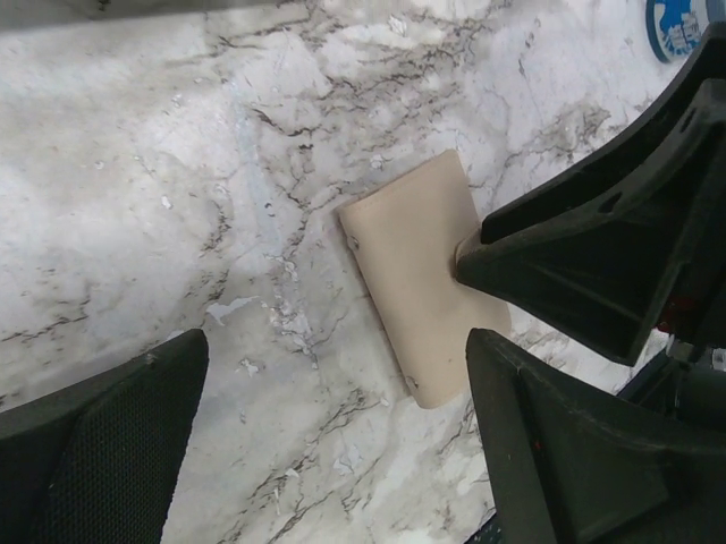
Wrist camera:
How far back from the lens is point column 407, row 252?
22.3 cm
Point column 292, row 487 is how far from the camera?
20.6 cm
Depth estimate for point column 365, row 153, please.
22.7 cm
